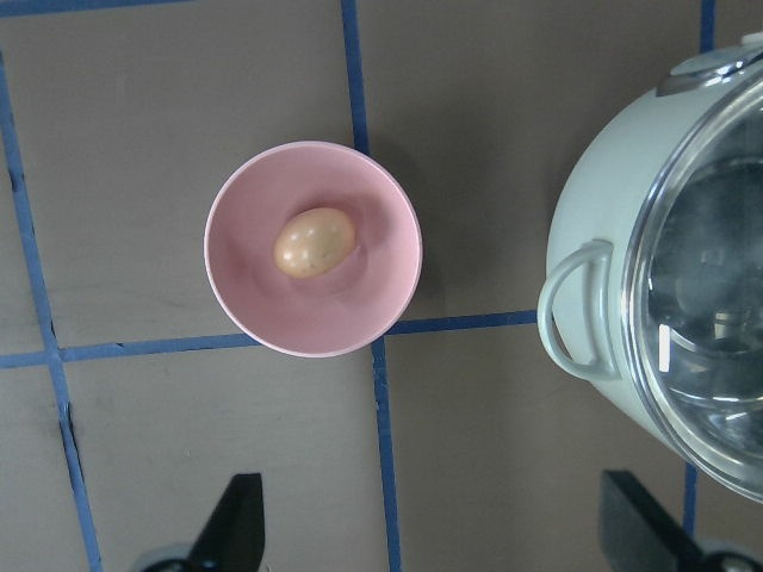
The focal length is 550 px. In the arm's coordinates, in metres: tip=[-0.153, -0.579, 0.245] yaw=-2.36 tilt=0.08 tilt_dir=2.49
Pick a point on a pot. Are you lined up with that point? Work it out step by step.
Pot: at (695, 151)
Going straight down, the gripper lands at: (400, 321)
Error right in the image: about 0.139 m
Error up in the image: about 0.100 m
Image right, in the arm's axes = (cos(yaw), sin(yaw)) = (cos(-2.36), sin(-2.36)) = (-0.710, -0.704)
Image up, in the arm's axes = (-sin(yaw), cos(yaw)) = (0.704, -0.710)
Move = error right * image right + error up * image up = 0.139 * (-0.710, -0.704) + 0.100 * (0.704, -0.710) = (-0.028, -0.169) m
Target = tip + move = (-0.153, -0.579) + (-0.028, -0.169) = (-0.181, -0.748) m
Length of the move = sqrt((-0.028)^2 + (-0.169)^2) = 0.171 m
Lined up (within 0.02 m)? 0.171 >= 0.02, so no
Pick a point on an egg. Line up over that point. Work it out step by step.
Egg: at (316, 238)
Going straight down, the gripper lands at: (400, 321)
Error right in the image: about -0.054 m
Error up in the image: about 0.051 m
Image right, in the arm's axes = (cos(yaw), sin(yaw)) = (cos(-2.36), sin(-2.36)) = (-0.710, -0.704)
Image up, in the arm's axes = (-sin(yaw), cos(yaw)) = (0.704, -0.710)
Move = error right * image right + error up * image up = -0.054 * (-0.710, -0.704) + 0.051 * (0.704, -0.710) = (0.074, 0.002) m
Target = tip + move = (-0.153, -0.579) + (0.074, 0.002) = (-0.079, -0.577) m
Length of the move = sqrt(0.074^2 + 0.002^2) = 0.074 m
Lined up before the move (within 0.02 m)? 0.074 >= 0.02, so no
